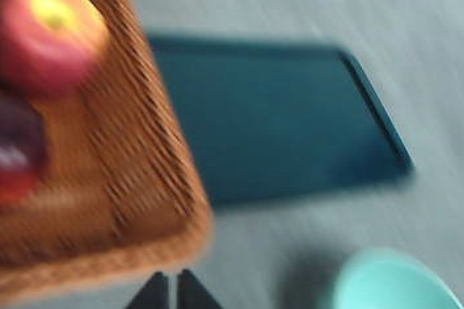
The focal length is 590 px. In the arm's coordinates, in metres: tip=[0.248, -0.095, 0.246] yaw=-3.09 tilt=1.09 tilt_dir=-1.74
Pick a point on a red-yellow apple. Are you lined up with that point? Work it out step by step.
Red-yellow apple: at (49, 33)
Spot straight below the gripper: below the image
Offset right in the image ≈ -0.024 m
Offset up in the image ≈ 0.219 m
Image right, in the arm's axes = (cos(yaw), sin(yaw)) = (cos(-3.09), sin(-3.09)) = (-0.999, -0.052)
Image up, in the arm's axes = (-sin(yaw), cos(yaw)) = (0.052, -0.999)
Move = offset right × image right + offset up × image up = -0.024 × (-0.999, -0.052) + 0.219 × (0.052, -0.999) = (0.035, -0.218) m
Target = tip + move = (0.248, -0.095) + (0.035, -0.218) = (0.283, -0.313) m
Length of the move = √(0.035² + (-0.218)²) = 0.221 m
Lined up (within 0.02 m)? 0.221 ≥ 0.02, so no
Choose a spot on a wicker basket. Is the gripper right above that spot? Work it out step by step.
Wicker basket: at (118, 211)
Spot straight below the gripper: below the image
Offset right in the image ≈ 0.047 m
Offset up in the image ≈ 0.154 m
Image right, in the arm's axes = (cos(yaw), sin(yaw)) = (cos(-3.09), sin(-3.09)) = (-0.999, -0.052)
Image up, in the arm's axes = (-sin(yaw), cos(yaw)) = (0.052, -0.999)
Move = offset right × image right + offset up × image up = 0.047 × (-0.999, -0.052) + 0.154 × (0.052, -0.999) = (-0.039, -0.156) m
Target = tip + move = (0.248, -0.095) + (-0.039, -0.156) = (0.209, -0.251) m
Length of the move = √((-0.039)² + (-0.156)²) = 0.161 m
Lined up (within 0.02 m)? 0.161 ≥ 0.02, so no
